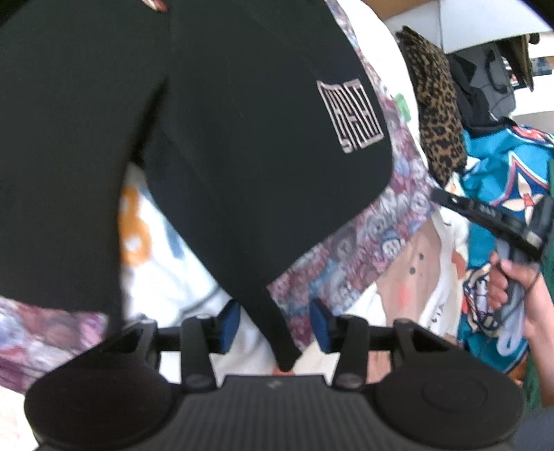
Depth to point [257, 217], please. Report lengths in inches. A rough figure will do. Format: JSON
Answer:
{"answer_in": 7}
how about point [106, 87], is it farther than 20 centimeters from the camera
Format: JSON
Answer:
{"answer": false}
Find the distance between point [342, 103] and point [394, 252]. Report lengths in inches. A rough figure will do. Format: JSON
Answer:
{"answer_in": 7}
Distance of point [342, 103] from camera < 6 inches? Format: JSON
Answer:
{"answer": false}
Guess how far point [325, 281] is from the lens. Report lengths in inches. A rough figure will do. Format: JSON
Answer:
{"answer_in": 8}
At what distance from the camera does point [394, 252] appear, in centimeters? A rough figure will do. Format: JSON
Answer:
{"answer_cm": 28}
